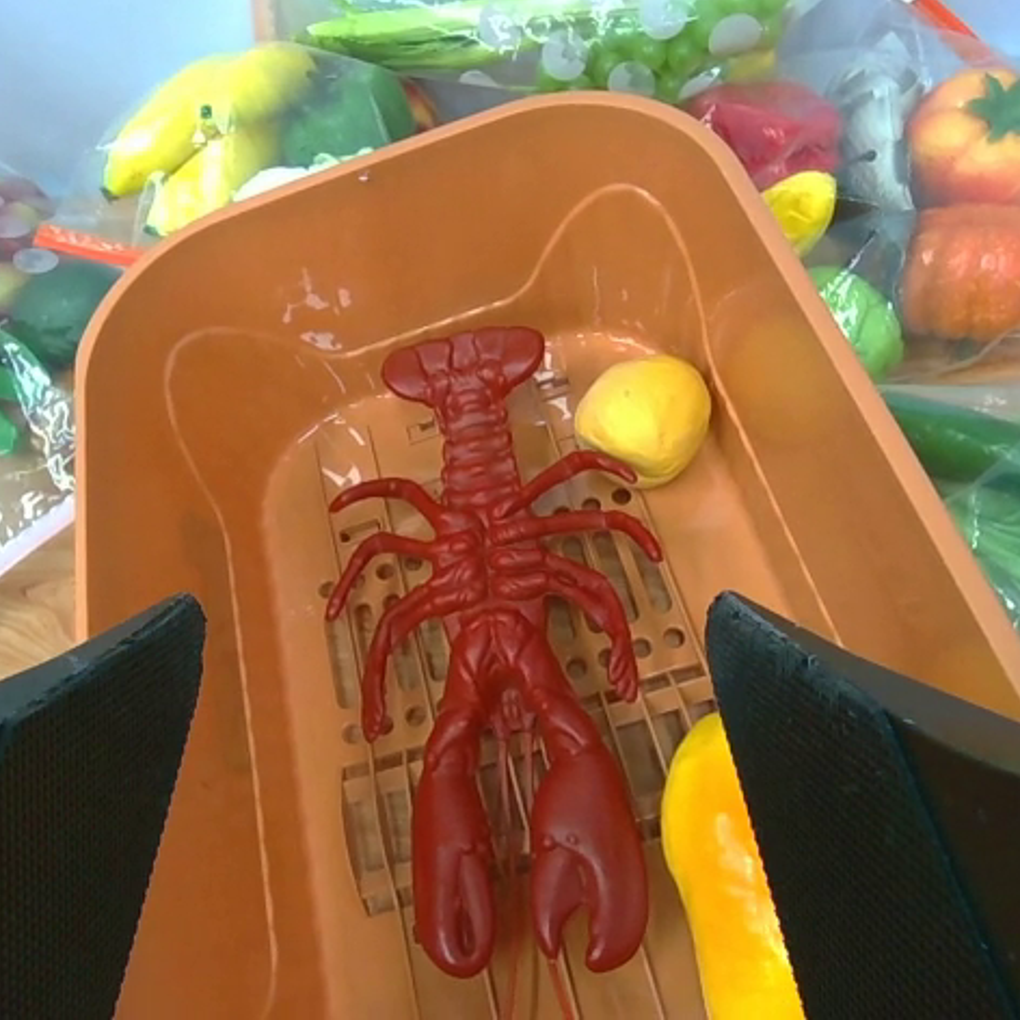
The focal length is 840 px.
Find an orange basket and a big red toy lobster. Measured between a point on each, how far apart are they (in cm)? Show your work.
Orange basket: at (588, 219), depth ≈ 38.7 cm
Big red toy lobster: at (493, 582), depth ≈ 37.4 cm
Gap in the image plane ≈ 17.2 cm
Depth gap = 38.7 - 37.4 = 1.3 cm
Distance = √(gap in the image plane² + depth gap²) = √(17.2² + 1.3²) = 17.2 cm
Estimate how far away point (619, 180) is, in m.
0.363
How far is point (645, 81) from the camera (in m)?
0.457
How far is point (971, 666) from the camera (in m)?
0.231
